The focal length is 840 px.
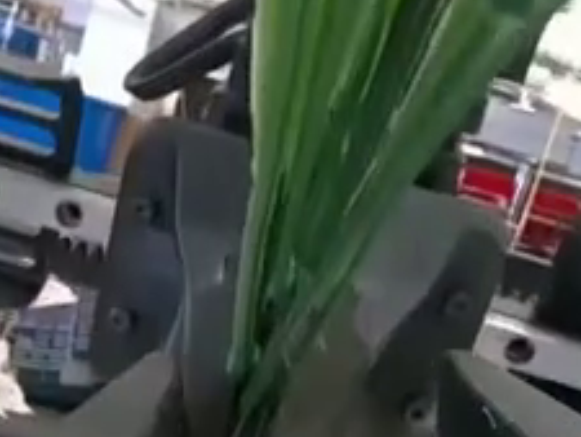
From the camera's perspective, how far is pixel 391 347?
0.504 feet

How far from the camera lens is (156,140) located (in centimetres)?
16.6

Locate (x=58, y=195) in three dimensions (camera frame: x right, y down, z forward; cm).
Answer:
(-5.3, -0.5, 18.5)

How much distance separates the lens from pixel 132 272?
173 millimetres

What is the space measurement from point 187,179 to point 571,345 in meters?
0.09

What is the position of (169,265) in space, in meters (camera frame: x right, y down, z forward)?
(-0.025, 0.010, 0.168)

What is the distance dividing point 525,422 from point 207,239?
0.280 feet

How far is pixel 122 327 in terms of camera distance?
176mm

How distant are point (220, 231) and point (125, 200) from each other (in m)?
0.03

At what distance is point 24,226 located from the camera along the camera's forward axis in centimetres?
19.1

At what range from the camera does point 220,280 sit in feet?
0.50

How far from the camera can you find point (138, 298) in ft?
0.57

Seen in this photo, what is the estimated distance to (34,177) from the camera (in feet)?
0.60

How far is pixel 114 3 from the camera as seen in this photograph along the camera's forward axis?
4.41 metres

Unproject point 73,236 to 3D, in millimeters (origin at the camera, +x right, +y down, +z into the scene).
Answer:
(-51, 4, 190)
